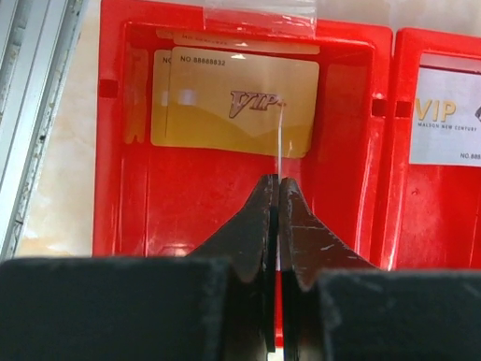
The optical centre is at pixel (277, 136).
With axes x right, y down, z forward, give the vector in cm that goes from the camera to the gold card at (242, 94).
[-2.0, -2.4, 23.2]
